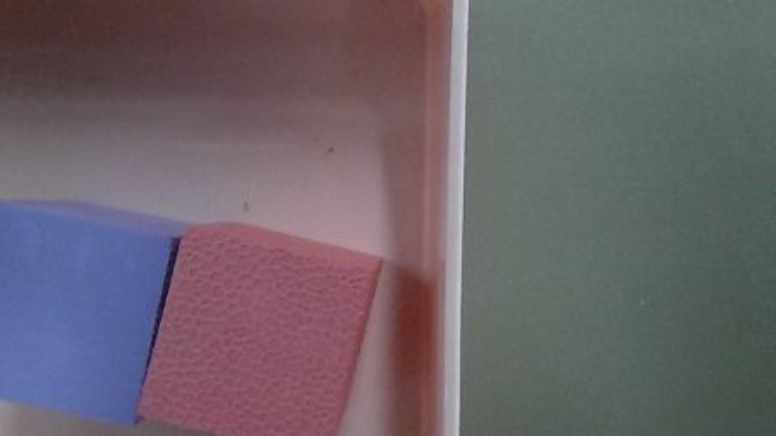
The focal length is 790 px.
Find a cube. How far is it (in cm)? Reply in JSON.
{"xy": [260, 333], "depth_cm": 24.9}
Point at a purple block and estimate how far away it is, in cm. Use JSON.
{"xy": [69, 273], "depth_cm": 25.0}
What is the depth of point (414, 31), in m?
0.312
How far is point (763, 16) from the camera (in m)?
0.312
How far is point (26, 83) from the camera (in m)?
0.312
